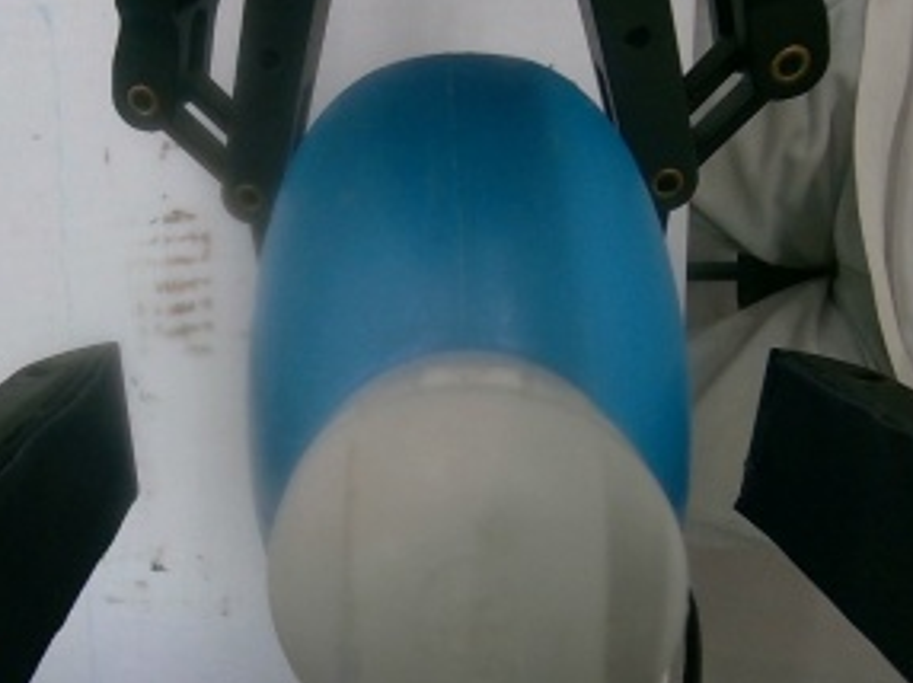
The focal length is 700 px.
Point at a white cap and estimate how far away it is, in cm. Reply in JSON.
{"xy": [477, 560], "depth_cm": 5.2}
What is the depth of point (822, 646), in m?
0.965
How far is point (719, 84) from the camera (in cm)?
9.8
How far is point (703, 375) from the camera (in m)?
0.471
